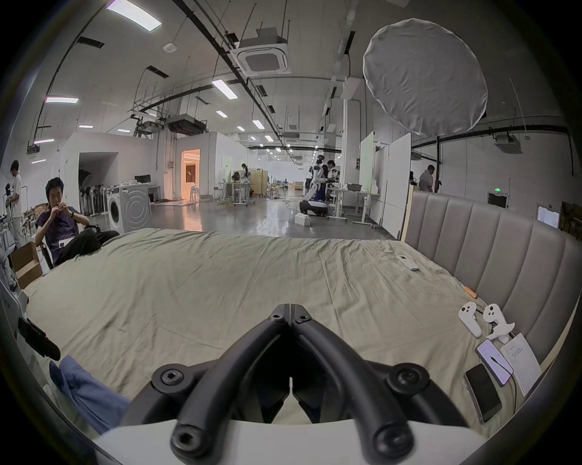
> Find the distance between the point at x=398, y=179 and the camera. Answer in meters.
2.51 meters.
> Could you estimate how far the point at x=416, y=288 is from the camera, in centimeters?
50 centimeters.
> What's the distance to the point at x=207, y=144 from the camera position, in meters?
6.14 meters.
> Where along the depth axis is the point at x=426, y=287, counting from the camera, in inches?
20 inches.
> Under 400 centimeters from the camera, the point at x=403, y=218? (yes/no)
Yes.
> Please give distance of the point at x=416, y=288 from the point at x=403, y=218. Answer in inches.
89 inches.
